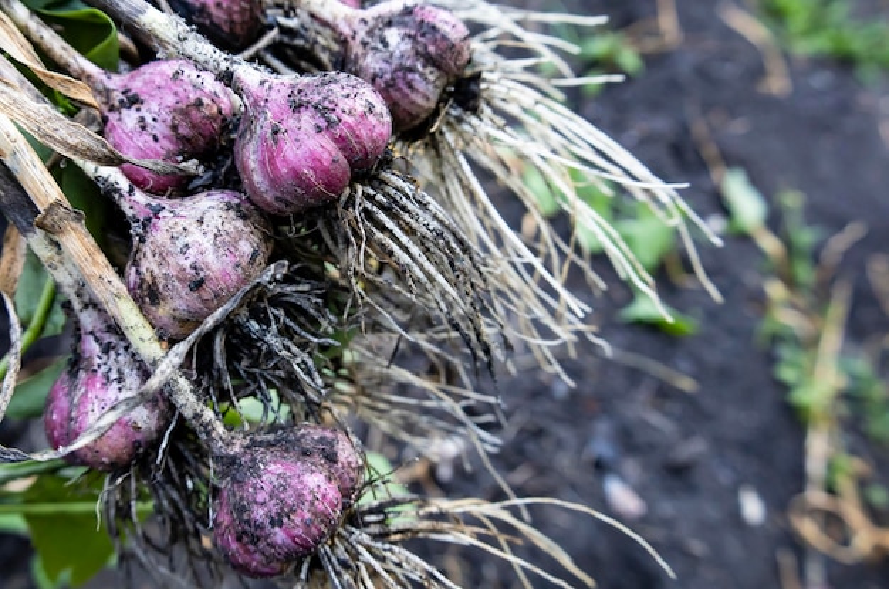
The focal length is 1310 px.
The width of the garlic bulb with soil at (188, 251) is 4.7cm.
